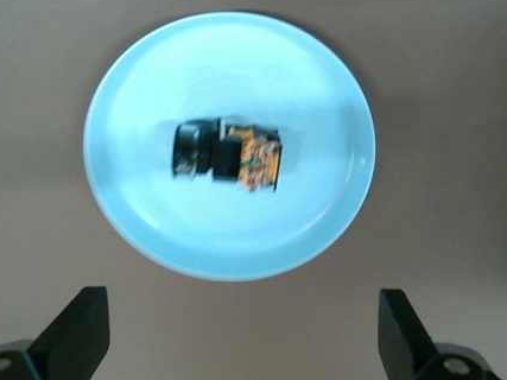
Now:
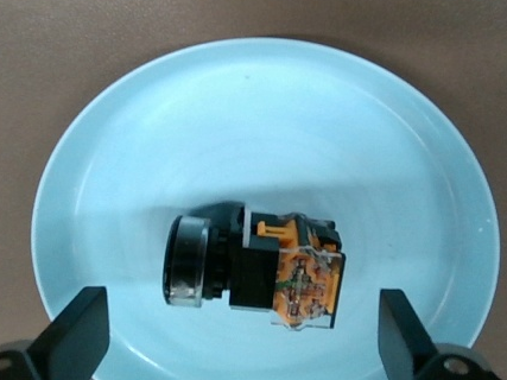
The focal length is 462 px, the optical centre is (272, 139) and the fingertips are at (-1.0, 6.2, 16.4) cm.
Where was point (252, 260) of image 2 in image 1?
[225, 148]
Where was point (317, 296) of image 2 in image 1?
[265, 170]
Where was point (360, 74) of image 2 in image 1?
[292, 35]
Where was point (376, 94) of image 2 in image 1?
[304, 49]
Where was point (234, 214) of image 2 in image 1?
[215, 121]
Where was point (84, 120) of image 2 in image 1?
[118, 66]
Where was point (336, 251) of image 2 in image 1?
[277, 143]
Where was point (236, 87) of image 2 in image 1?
[215, 43]
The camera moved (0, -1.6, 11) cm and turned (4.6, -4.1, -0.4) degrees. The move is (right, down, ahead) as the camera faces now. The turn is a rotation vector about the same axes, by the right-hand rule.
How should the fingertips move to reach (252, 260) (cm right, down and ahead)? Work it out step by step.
In image 1: (225, 148)
Lens distortion: small
With the camera's turn undone = (225, 148) rotated by (-4.6, 4.1, 0.4) degrees = (258, 185)
Parallax in y = 185 − 260 = -75 px
Pixels from centre = 185 − 139 = 46 px
Depth = (focal length × move down − pixels from centre × move ahead) / parallax = (462 × (-1.6) − 46 × 11) / (-75) = (-739.2 − 506) / (-75) = -1245.2 / (-75) = 16.6 cm
Right of the camera = (x − centre x) × depth / focal length = (252 − 272) × 16.6 / 462 = -0.7 cm
Down from the camera = (y − centre y) × depth / focal length = (260 − 139) × 16.6 / 462 = 4.3 cm
From the fingertips = (right, down, depth) − fingertips = (-0.7, 4.3, 16.6) − (-1.0, 6.2, 16.4) = (0.3, -1.9, 0.2) cm
If I closed now, would that point be between the fingertips? no
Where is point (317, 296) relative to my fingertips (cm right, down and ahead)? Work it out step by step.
In image 1: (265, 170)
Lens distortion: small
With the camera's turn undone = (265, 170) rotated by (-4.6, 4.1, 0.4) degrees = (298, 208)
Parallax in y = 208 − 296 = -88 px
Pixels from centre = 208 − 139 = 69 px
Depth = (focal length × move down − pixels from centre × move ahead) / parallax = (462 × (-1.6) − 69 × 11) / (-88) = (-739.2 − 759) / (-88) = -1498.2 / (-88) = 17.0 cm
Right of the camera = (x − centre x) × depth / focal length = (317 − 272) × 17.0 / 462 = 1.7 cm
Down from the camera = (y − centre y) × depth / focal length = (296 − 139) × 17.0 / 462 = 5.8 cm
From the fingertips = (right, down, depth) − fingertips = (1.7, 5.8, 17.0) − (-1.0, 6.2, 16.4) = (2.7, -0.4, 0.6) cm
If I closed now, would that point be between the fingertips? maybe
